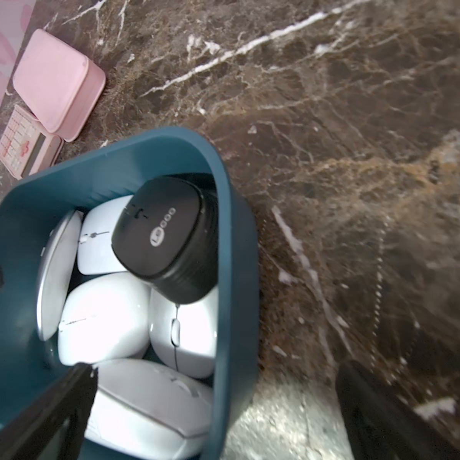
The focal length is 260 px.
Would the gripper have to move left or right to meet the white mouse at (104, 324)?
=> Left
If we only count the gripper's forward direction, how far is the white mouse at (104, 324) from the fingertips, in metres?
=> Approx. 0.07 m
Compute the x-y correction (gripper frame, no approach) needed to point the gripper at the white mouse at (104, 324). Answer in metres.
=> 0.08 m to the left; 0.05 m down
